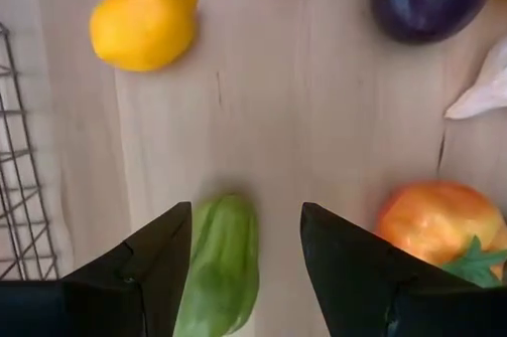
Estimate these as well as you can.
<question>Along the approach vector, what's the offset from the TCP to the green pepper seen at (222,282) (millimeters)?</question>
<answer>73</answer>
<question>Along the approach axis only, how far from the fingertips to the white garlic bulb (millimeters)?</question>
<answer>113</answer>
<question>How much up or down, in gripper terms, separates the jaws' aim from the green pepper seen at (222,282) (millimeters)? Count down as positive.</question>
<answer>+90</answer>
<question>which direction should the robot hand go, and how much, to face the white garlic bulb straight on
Give it in millimeters. Use signs: + is right and down.</question>
<answer>(+172, -29)</answer>
